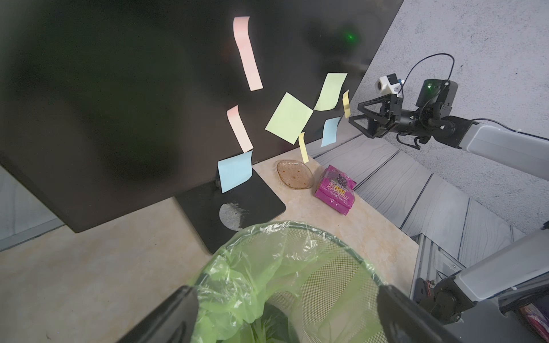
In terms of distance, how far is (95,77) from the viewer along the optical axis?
0.513ft

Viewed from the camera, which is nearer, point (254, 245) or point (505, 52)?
point (254, 245)

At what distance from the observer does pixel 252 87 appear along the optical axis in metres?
0.27

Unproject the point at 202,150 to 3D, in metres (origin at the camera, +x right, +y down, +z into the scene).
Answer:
(-0.114, -0.036, 0.290)

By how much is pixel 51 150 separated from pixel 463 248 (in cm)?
102.8

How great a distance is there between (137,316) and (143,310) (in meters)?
0.01

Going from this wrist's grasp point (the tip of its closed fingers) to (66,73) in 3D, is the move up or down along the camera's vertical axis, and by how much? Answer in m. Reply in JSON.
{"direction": "up", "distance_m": 0.123}

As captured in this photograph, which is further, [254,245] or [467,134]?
[467,134]

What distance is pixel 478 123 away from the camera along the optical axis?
38.3cm

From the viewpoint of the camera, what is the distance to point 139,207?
0.28m

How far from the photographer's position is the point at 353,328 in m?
0.25

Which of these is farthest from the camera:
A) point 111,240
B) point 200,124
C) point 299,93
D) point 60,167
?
point 111,240

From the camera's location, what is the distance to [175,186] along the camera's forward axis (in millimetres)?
302

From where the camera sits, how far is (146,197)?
0.28m

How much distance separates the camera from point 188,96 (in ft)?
0.72

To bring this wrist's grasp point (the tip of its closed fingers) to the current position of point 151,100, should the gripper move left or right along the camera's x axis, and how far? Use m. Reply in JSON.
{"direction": "left", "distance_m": 0.129}

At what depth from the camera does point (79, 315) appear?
30.9 cm

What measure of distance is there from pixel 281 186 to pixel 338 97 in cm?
30.9

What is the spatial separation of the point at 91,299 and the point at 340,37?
0.59 m

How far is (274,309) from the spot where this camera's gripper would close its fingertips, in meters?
0.35

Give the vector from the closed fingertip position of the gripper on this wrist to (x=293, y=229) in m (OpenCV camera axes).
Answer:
(0.020, 0.013, 0.147)

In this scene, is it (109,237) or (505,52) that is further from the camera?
(505,52)

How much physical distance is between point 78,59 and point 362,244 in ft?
2.22

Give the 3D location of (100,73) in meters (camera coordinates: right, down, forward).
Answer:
(-0.145, -0.079, 0.157)

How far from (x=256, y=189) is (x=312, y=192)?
20.4 centimetres

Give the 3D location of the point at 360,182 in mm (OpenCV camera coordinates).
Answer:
(343, 25, 792)

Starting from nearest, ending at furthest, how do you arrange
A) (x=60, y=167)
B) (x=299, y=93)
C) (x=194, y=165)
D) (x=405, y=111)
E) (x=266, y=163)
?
1. (x=60, y=167)
2. (x=194, y=165)
3. (x=299, y=93)
4. (x=405, y=111)
5. (x=266, y=163)
